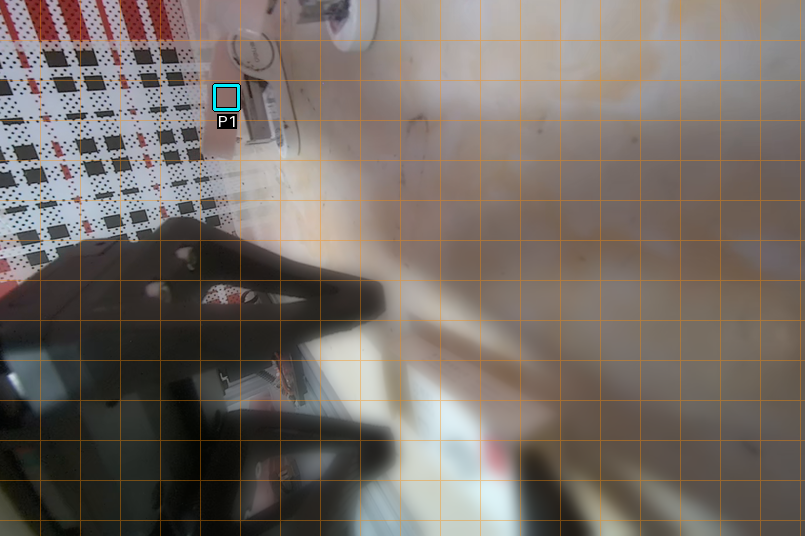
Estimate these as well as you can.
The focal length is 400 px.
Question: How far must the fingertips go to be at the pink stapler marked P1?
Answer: 20.6 centimeters

